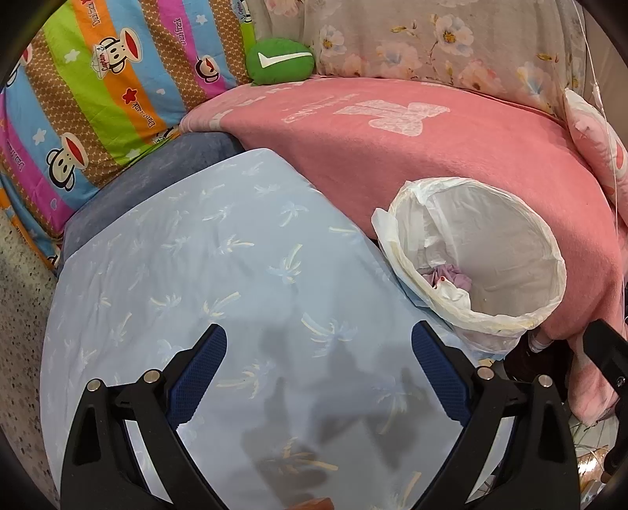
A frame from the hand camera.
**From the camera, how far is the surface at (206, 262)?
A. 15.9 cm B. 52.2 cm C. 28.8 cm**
C

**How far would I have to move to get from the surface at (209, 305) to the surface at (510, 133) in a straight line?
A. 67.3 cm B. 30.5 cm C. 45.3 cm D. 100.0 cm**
A

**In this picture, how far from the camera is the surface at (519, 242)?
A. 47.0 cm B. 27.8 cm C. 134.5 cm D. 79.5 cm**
B

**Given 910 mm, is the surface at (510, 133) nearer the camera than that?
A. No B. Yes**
B

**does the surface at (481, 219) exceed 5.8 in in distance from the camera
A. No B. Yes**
B

